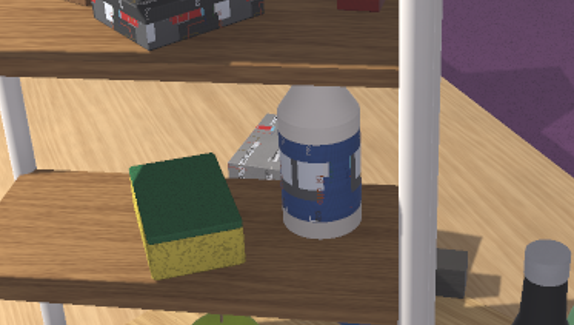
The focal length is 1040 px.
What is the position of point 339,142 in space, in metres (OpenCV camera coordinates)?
(0.038, -0.015, 0.748)

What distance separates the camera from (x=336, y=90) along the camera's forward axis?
2.444 feet

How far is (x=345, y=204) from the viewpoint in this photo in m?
0.777

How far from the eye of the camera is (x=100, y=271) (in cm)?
76.5

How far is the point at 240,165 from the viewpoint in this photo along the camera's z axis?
0.954 m

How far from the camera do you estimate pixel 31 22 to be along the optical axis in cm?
70.9

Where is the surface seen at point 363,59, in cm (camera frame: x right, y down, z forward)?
(4.7, -6.3, 63.2)

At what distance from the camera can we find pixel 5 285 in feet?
2.480

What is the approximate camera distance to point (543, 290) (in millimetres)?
694

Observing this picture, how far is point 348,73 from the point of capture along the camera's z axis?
24.54 inches

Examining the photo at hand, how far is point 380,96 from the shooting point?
1412 millimetres
